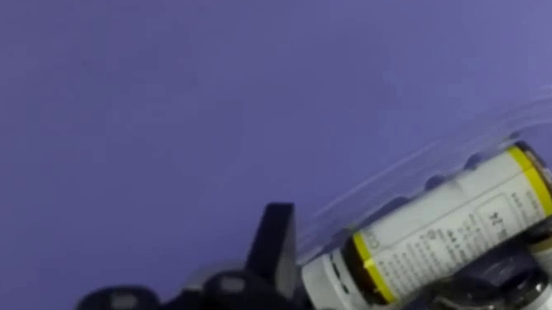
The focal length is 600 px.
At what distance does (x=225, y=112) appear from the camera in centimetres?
23.0

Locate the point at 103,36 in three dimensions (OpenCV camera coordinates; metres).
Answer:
(-0.064, -0.045, 0.237)

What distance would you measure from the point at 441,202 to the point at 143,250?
0.389ft

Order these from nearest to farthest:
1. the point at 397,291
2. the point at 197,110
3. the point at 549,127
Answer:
the point at 397,291, the point at 549,127, the point at 197,110

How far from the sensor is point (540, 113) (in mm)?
212

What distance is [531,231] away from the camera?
0.19 metres

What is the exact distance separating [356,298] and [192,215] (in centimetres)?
8.1

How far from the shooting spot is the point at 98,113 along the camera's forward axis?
23.7cm

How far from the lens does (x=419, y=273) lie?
6.67 inches

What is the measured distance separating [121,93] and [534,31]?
0.510 ft

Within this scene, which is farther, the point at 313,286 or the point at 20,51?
the point at 20,51

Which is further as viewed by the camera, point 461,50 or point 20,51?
point 20,51

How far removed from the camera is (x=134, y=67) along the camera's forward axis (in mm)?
235

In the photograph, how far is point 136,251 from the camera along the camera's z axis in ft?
0.77

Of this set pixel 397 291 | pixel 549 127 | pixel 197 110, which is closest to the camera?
pixel 397 291

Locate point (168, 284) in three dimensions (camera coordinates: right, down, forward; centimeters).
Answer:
(-4.0, 4.9, 23.4)

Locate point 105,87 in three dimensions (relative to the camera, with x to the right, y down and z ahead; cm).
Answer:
(-6.3, -2.5, 23.7)

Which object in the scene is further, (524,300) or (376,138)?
(376,138)

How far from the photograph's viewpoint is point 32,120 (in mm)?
241

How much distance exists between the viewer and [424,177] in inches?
8.61

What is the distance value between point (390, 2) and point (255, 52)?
0.05 metres

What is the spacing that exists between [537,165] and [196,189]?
0.12 meters
